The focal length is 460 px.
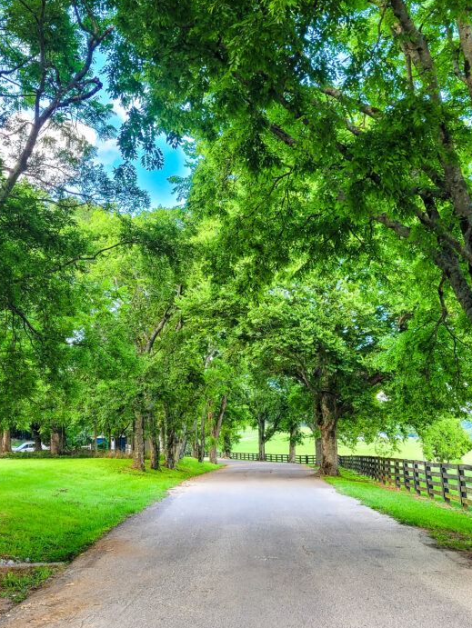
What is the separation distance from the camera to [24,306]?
9.06 m

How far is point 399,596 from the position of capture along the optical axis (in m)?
5.48

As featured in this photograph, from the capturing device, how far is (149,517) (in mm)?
10845

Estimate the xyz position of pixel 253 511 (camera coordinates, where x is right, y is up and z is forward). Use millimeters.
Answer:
(434, -5117, 11878)

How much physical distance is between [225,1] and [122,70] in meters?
2.68

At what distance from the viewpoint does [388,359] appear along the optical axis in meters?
11.7

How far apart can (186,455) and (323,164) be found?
4710 centimetres

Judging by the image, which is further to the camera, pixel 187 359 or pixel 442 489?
pixel 187 359

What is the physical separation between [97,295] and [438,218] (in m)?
7.17

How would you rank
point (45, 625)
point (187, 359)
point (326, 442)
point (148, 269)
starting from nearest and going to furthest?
point (45, 625), point (148, 269), point (187, 359), point (326, 442)

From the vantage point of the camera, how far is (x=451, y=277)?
27.1ft

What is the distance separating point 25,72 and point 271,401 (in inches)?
1278

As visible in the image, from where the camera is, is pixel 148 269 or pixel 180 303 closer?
pixel 148 269

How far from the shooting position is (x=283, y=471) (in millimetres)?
32275

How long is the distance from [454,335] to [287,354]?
13457 millimetres

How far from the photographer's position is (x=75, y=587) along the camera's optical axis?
18.4 ft

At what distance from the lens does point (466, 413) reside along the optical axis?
43.8ft

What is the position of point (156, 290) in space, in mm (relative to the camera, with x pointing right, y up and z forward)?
(-3733, 1093, 21358)

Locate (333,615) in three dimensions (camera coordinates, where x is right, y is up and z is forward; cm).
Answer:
(101, -315, 481)

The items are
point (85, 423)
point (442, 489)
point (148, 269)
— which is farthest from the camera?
point (85, 423)

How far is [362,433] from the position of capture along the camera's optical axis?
106 feet

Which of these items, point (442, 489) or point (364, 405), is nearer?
point (442, 489)

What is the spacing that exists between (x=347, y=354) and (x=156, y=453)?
35.8 feet
